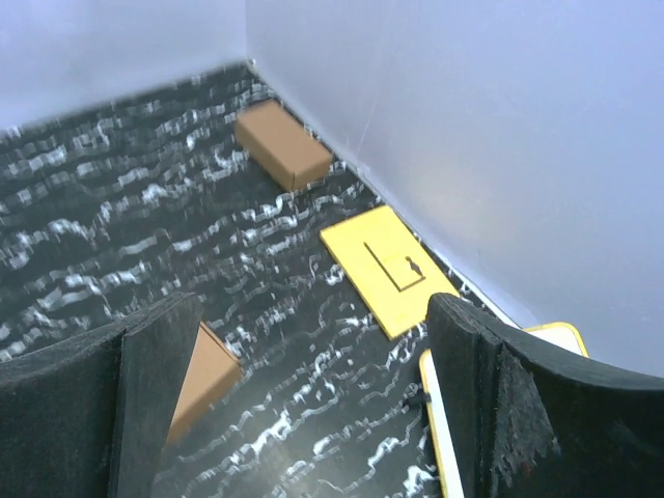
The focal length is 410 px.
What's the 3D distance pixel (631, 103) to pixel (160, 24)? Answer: 31.9 in
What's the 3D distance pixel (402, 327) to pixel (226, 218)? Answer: 13.6 in
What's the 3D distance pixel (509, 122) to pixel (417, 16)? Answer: 8.1 in
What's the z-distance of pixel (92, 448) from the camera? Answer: 3.4 in
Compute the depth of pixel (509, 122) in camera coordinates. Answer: 21.8 in
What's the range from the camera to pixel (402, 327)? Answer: 24.9 in
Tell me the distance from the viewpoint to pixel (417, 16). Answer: 23.1 in
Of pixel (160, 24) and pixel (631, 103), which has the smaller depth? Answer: pixel (631, 103)
